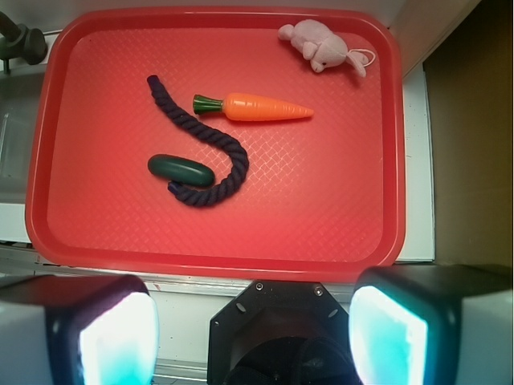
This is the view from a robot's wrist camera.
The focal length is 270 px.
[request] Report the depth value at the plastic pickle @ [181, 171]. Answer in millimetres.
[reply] 275mm
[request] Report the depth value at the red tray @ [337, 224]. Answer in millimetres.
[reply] 282mm
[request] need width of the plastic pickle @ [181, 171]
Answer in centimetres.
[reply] 2.5cm
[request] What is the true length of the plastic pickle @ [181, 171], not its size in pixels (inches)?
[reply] 2.9in
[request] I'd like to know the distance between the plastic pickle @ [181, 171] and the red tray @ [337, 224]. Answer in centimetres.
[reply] 17.5cm
